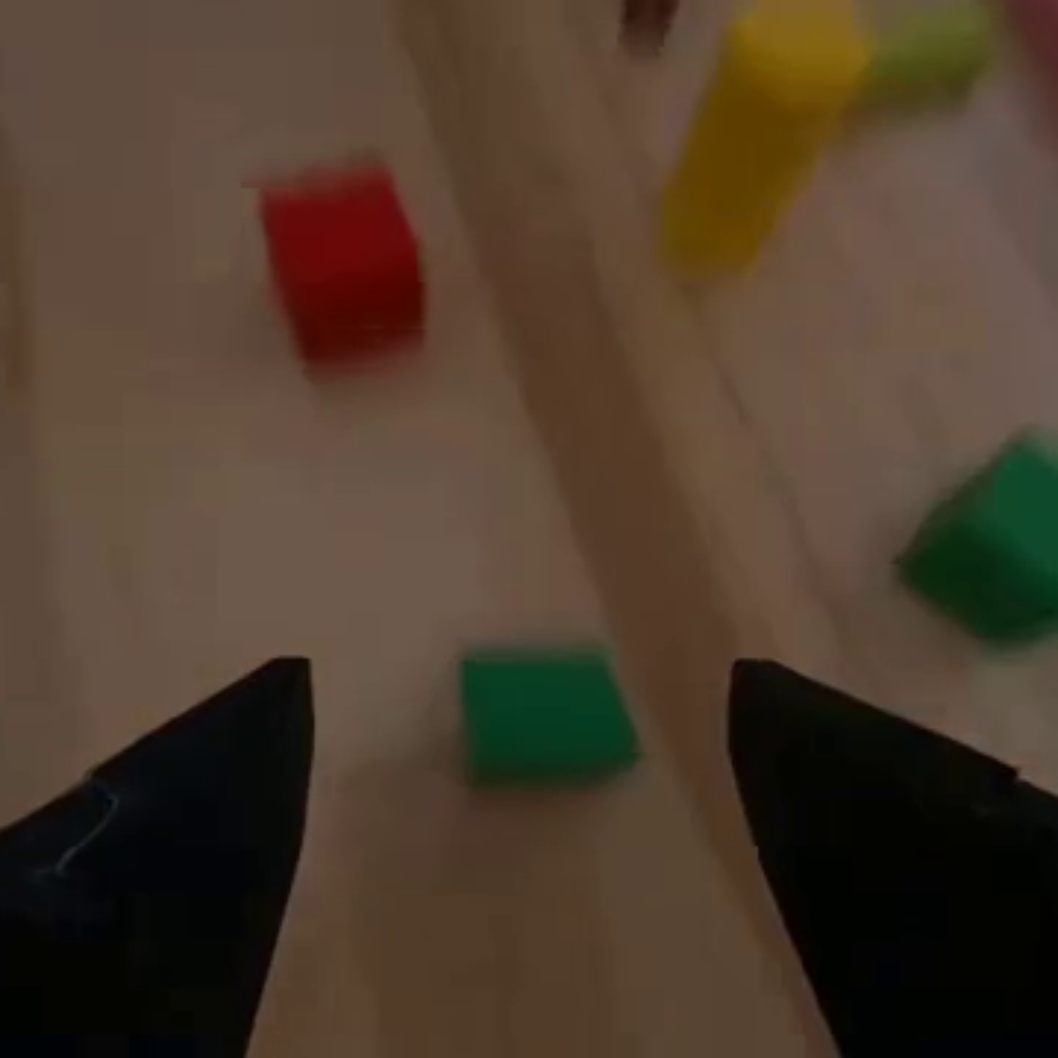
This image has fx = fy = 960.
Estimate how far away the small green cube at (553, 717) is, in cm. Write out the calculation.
Actual size ≈ 3.0 cm
Endpoints: (462, 717), (630, 717)
Apparent size = 630 − 462 = 168 px
Distance = focal length × actual size / apparent size = 960 × 3.0 / 168 = 17.1 cm
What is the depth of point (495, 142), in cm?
25.1
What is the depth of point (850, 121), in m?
0.26
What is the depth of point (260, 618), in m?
0.20
